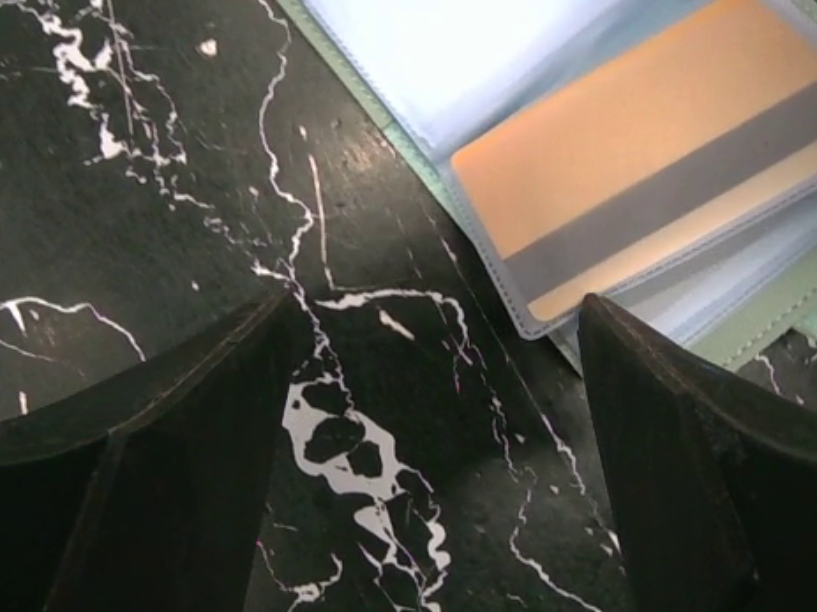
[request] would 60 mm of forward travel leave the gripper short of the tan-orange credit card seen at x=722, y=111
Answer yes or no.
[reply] No
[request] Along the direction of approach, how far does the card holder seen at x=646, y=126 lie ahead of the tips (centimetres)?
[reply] About 4.1 cm.
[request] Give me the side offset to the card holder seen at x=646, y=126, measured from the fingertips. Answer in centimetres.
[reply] It's 4.9 cm right.
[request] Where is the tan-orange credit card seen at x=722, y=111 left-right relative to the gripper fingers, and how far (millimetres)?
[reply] About 66 mm right.
